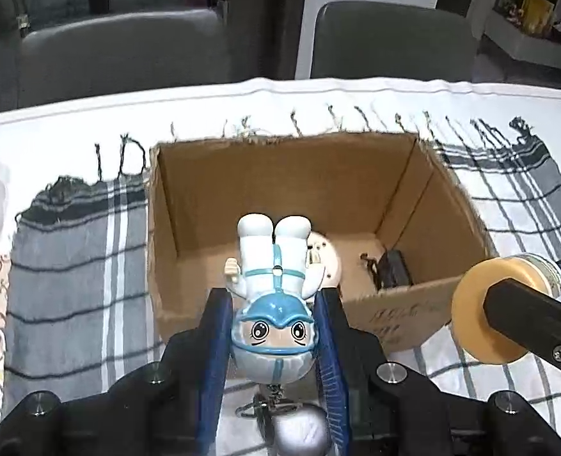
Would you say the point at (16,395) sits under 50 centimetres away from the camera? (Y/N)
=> Y
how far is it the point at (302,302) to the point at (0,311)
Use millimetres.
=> 380 millimetres
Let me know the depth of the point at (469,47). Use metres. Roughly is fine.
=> 0.70 metres
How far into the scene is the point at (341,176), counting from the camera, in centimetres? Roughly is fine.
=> 35 centimetres
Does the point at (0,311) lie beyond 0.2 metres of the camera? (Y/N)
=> Y
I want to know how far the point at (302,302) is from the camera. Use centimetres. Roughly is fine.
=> 11 centimetres
